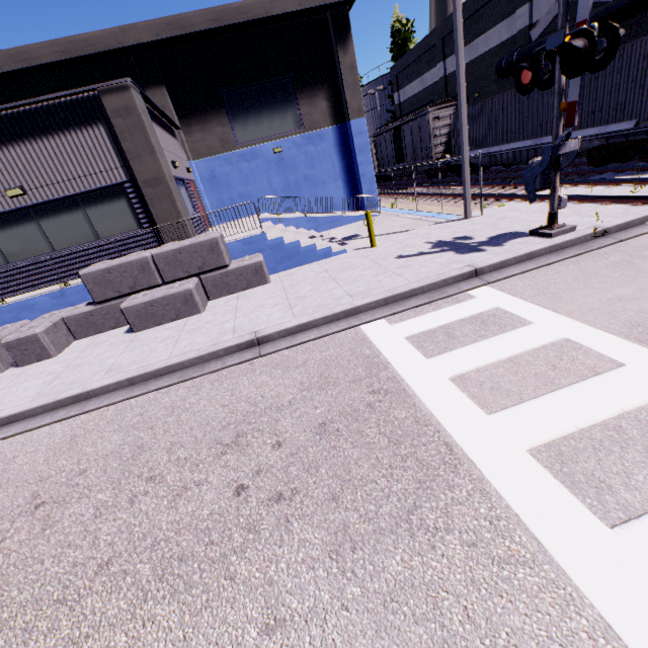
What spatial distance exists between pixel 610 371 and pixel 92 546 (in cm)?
619

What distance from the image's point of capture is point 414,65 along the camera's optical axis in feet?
101

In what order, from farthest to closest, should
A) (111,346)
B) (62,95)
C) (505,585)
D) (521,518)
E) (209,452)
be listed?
(62,95) → (111,346) → (209,452) → (521,518) → (505,585)

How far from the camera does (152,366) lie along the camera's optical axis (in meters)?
6.55

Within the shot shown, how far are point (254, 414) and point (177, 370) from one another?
2630 millimetres

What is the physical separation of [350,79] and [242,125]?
21.0 feet

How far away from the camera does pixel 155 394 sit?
239 inches

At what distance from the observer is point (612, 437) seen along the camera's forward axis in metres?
3.13

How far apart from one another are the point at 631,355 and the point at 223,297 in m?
9.24

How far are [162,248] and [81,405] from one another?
4.77 metres

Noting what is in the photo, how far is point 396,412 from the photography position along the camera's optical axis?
4.14 metres

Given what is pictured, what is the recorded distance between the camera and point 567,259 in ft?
23.2

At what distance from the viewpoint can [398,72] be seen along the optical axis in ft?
109

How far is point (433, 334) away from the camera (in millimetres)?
5613

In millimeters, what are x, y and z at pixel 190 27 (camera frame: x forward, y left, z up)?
(15109, 6209, 13811)

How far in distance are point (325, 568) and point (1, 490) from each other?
5011 millimetres

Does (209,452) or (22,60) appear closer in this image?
(209,452)

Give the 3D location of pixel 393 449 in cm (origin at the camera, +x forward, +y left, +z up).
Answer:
(364, -78, -140)

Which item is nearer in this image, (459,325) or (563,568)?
(563,568)

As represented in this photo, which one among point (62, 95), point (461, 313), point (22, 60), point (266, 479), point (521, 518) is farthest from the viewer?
point (22, 60)

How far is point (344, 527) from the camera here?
298cm

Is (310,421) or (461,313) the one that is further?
(461,313)

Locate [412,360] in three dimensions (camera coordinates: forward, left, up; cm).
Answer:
(507, -139, -58)
